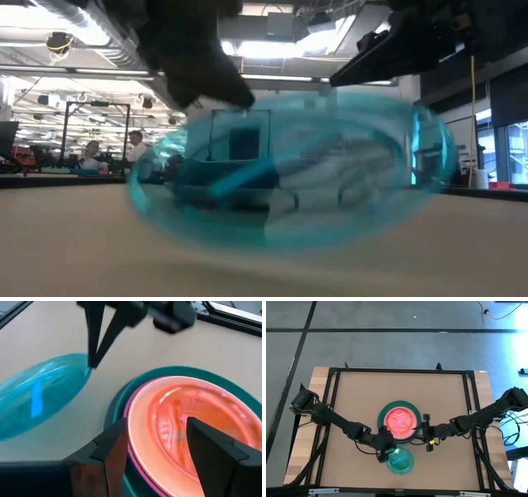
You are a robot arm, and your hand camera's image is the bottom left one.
[INFO] the orange plate seen at 210,408 lateral side: Right.
[INFO] fingertip plane to the orange plate seen at 210,408: 14.2cm.
